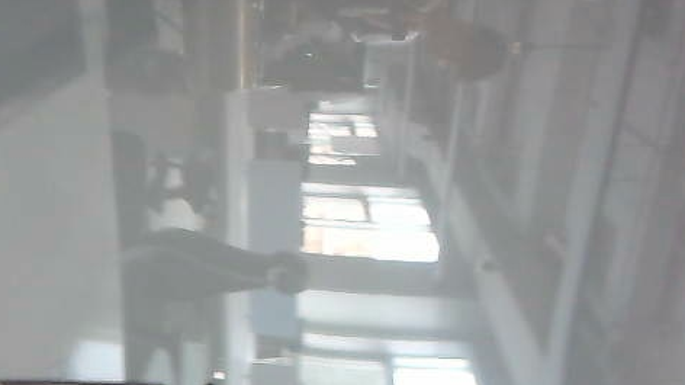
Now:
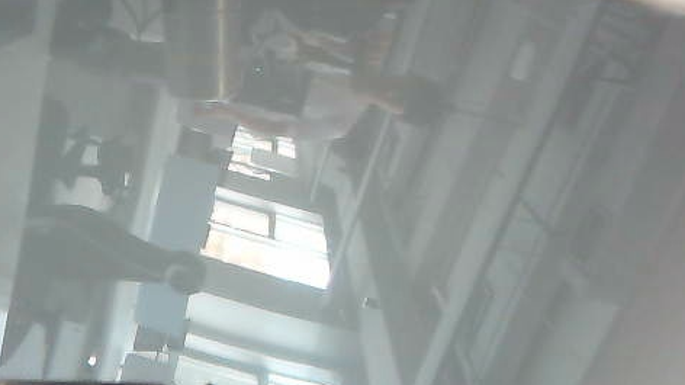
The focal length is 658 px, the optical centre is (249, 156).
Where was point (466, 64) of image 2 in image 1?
out of view
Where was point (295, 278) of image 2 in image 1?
[400, 256]
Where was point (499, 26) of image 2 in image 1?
out of view
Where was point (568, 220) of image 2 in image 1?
[680, 135]
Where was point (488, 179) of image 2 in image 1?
[583, 112]
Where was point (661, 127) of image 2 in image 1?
out of view
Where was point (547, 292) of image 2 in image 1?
[674, 216]
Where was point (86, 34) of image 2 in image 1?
[141, 61]
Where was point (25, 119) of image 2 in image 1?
[103, 158]
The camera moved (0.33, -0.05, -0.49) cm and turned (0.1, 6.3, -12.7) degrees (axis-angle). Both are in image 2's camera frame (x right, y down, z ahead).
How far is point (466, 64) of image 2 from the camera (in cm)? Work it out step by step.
Match in image 1: out of view, so can't triangulate
Estimated depth ≈ 33.6 cm
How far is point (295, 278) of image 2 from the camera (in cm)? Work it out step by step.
Match in image 1: (400, 256)
Lens distortion: small
With the camera's turn undone = (400, 256) rotated by (-0.1, -6.3, 12.7) degrees = (301, 278)
Shift in x = 301 - 295 = 6 px, too small to triangulate
Estimated depth ≈ 38.9 cm
